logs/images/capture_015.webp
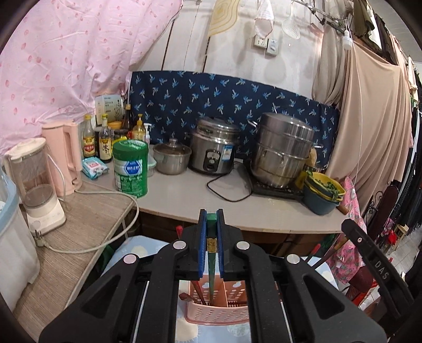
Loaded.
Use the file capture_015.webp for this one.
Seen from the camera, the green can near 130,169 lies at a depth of 47.4 centimetres.
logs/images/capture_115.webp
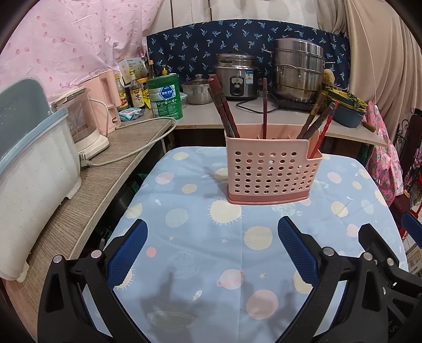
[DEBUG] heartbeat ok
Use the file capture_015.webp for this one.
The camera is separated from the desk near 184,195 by 62.3 centimetres.
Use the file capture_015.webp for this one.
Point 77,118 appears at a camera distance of 53.5 centimetres.
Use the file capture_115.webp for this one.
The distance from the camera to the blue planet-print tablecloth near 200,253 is 24.5 centimetres.
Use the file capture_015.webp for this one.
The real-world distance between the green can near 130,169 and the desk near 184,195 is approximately 23.6 centimetres.
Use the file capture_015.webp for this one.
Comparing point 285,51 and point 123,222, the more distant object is point 285,51.
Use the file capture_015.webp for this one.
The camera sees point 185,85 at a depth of 87.6 centimetres.
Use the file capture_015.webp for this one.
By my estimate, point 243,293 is 26.3 centimetres from the camera.
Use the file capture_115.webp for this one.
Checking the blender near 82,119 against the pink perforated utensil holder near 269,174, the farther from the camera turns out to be the blender.
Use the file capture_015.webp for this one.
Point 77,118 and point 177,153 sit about 53.6 centimetres from each other.
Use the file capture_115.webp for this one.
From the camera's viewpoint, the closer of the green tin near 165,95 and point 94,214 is point 94,214.
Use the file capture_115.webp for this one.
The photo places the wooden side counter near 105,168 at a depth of 35.0 centimetres.
